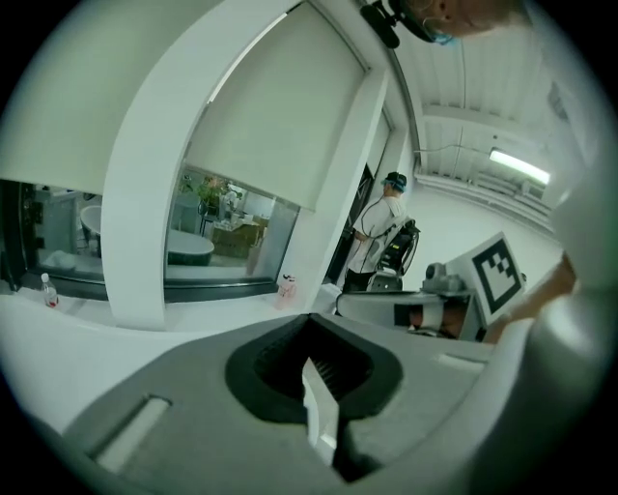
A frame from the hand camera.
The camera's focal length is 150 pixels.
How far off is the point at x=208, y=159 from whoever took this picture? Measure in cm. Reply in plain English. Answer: Maybe 44.7 centimetres.
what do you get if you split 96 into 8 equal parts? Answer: each part is 12.
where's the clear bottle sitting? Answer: on the white ledge by the window
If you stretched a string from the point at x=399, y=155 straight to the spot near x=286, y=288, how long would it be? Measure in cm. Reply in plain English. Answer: Around 186.2 centimetres, point to point.
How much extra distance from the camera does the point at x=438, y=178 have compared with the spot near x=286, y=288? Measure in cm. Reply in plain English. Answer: That's about 98.5 centimetres.
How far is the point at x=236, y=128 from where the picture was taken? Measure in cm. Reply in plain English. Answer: The camera is 46.3 centimetres from the point at x=236, y=128.
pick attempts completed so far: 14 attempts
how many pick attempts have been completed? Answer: 14 attempts have been completed so far.
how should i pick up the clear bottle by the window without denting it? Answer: grip it gently around the middle and keep it upright as you lift.
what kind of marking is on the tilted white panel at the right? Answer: a black and white square marker pattern
